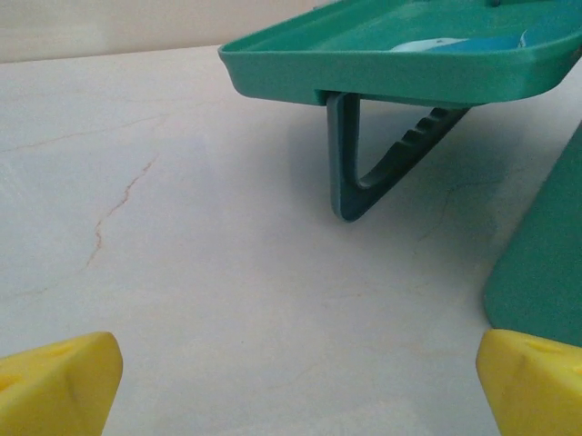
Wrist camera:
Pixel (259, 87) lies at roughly 17.3 cm from the camera.
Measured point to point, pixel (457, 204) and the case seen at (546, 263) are 10.0 cm apart.
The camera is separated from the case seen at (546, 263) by 12.3 cm.
